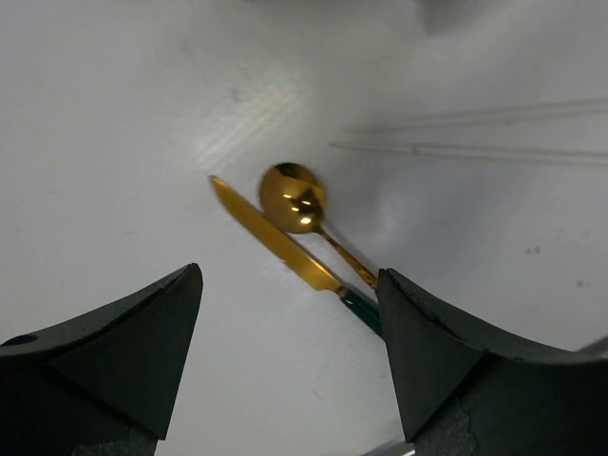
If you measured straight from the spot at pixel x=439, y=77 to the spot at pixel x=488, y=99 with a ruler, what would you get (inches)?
approximately 1.3 in

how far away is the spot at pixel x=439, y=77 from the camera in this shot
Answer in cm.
approximately 21.4 cm

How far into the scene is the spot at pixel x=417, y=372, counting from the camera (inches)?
approximately 3.9 in

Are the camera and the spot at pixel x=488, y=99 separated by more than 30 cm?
no

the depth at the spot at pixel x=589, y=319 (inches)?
approximately 9.8 in

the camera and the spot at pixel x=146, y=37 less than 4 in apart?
no

